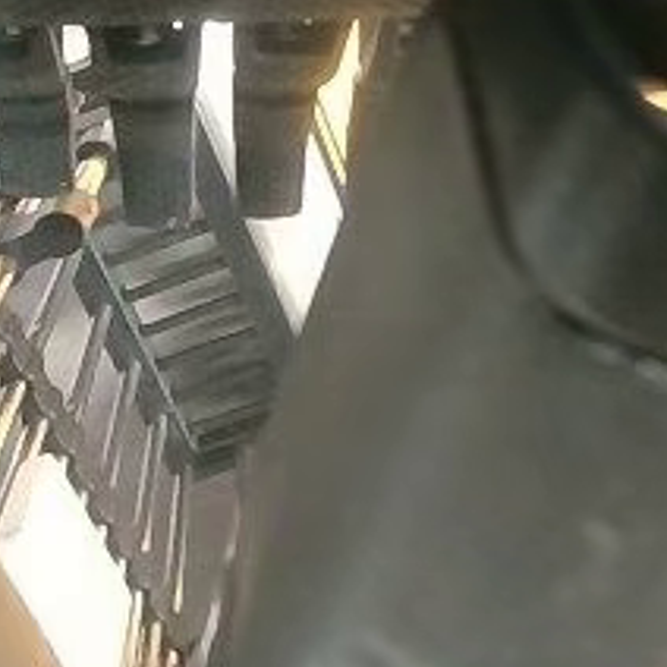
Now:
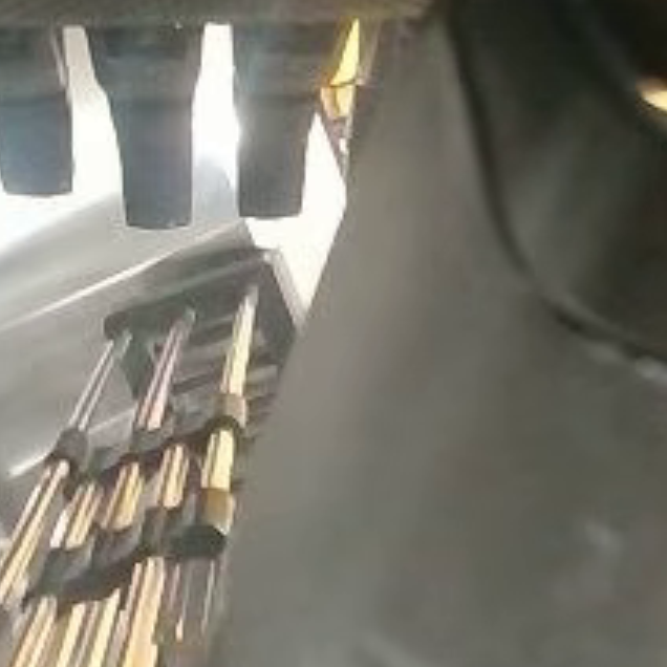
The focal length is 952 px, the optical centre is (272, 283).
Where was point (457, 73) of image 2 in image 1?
on the gripper
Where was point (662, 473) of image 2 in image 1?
on the gripper
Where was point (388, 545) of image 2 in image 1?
on the gripper
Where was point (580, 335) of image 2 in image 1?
on the gripper
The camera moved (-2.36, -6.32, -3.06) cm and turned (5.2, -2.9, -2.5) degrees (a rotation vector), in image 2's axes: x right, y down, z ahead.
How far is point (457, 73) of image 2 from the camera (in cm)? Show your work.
Same point in image 1: it moves with the camera, so can't triangulate
Depth by eye ≈ 5.0 cm
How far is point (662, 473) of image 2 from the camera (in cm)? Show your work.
Same point in image 1: it moves with the camera, so can't triangulate
Depth by eye ≈ 5.1 cm
